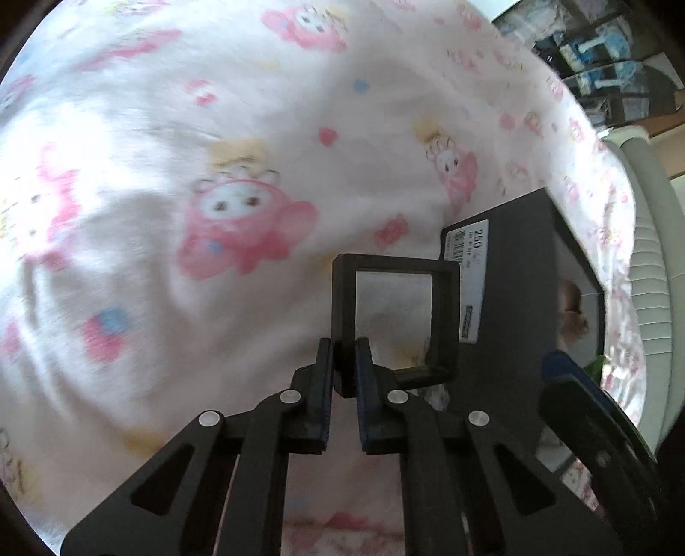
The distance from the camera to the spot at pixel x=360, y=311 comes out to six inches.
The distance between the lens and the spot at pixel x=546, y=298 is five inches.
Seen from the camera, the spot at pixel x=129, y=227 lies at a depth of four inches.
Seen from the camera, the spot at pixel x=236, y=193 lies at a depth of six inches.
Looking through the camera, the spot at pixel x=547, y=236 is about five inches away.
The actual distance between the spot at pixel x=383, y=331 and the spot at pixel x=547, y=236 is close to five inches.
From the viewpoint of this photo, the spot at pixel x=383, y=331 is seven inches away.
